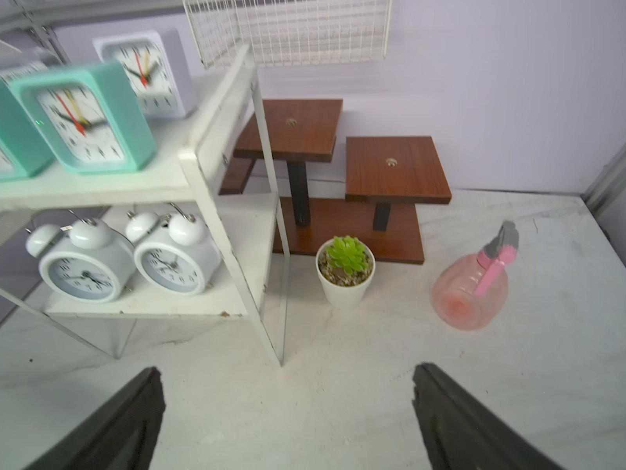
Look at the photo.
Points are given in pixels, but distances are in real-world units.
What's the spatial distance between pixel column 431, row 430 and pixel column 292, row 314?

396 mm

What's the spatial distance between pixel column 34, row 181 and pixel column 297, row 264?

409 mm

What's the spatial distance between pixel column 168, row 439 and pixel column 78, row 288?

233 mm

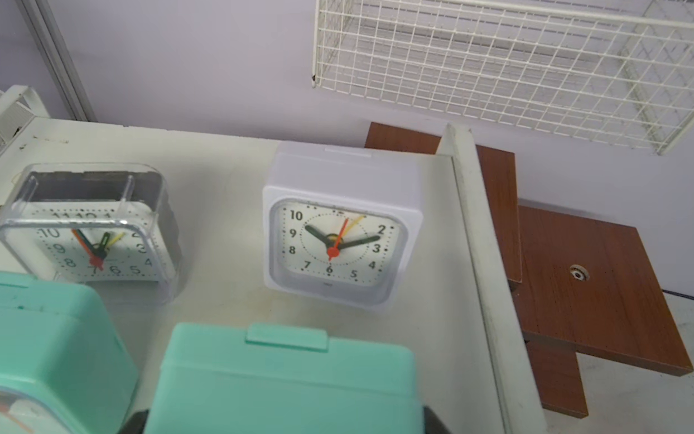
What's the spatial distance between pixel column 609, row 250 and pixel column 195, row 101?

569 mm

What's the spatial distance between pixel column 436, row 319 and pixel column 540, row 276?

284 mm

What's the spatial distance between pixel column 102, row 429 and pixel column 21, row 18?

665 mm

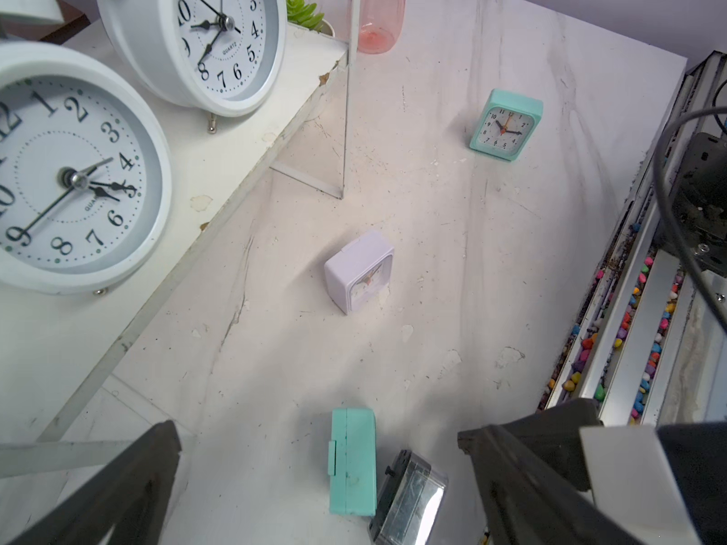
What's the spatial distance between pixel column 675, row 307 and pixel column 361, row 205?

345 mm

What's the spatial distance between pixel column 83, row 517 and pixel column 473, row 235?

371 mm

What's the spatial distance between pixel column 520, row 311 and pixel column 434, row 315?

89 mm

